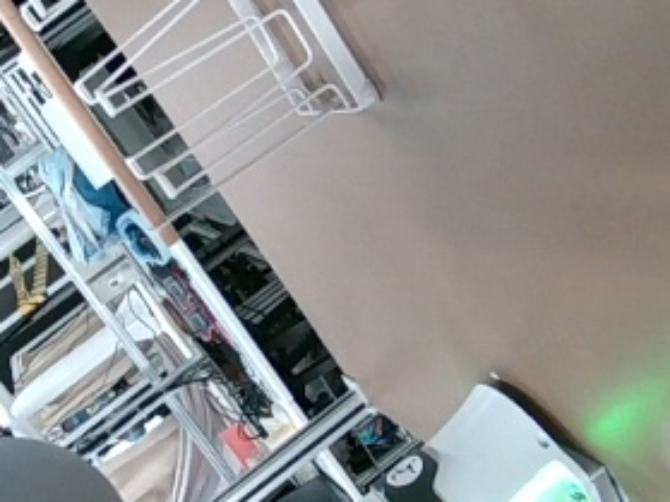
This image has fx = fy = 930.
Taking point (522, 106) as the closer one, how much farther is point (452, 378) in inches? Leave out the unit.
19.4

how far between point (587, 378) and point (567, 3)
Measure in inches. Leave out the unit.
13.5

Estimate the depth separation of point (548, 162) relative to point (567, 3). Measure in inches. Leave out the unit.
4.2

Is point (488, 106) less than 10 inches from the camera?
no

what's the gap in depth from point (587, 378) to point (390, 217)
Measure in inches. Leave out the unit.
5.5

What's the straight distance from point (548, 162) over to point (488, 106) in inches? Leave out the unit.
1.9

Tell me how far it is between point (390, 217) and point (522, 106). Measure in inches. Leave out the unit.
12.6

